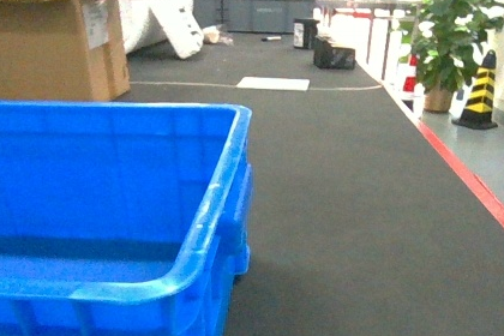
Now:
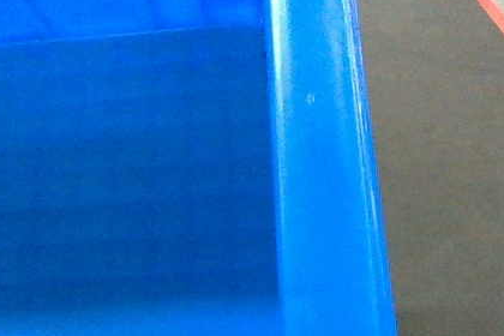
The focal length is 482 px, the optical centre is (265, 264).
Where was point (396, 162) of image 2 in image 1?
[316, 184]
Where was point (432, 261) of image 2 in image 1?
[330, 233]
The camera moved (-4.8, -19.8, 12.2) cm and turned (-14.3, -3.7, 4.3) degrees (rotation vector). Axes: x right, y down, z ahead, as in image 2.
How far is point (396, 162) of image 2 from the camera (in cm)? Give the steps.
In image 1: (316, 184)
Lens distortion: small
Corrected for the turn = (316, 184) rotated by (14.3, 3.7, -4.3) degrees = (342, 46)
Shift in y = 46 - 162 = -116 px
Pixels from centre = 46 - 264 = -218 px
Depth = (focal length * move down - pixels from centre * move ahead) / shift = (482 * (-19.8) - (-218) * 12.2) / (-116) = (-9543.6 - (-2659.6)) / (-116) = -6884 / (-116) = 59.3 cm
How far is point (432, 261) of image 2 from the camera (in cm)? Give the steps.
In image 1: (330, 233)
Lens distortion: small
Corrected for the turn = (330, 233) rotated by (14.3, 3.7, -4.3) degrees = (359, 100)
Shift in y = 100 - 261 = -161 px
Pixels from centre = 100 - 264 = -164 px
Depth = (focal length * move down - pixels from centre * move ahead) / shift = (482 * (-19.8) - (-164) * 12.2) / (-161) = (-9543.6 - (-2000.8)) / (-161) = -7542.8 / (-161) = 46.8 cm
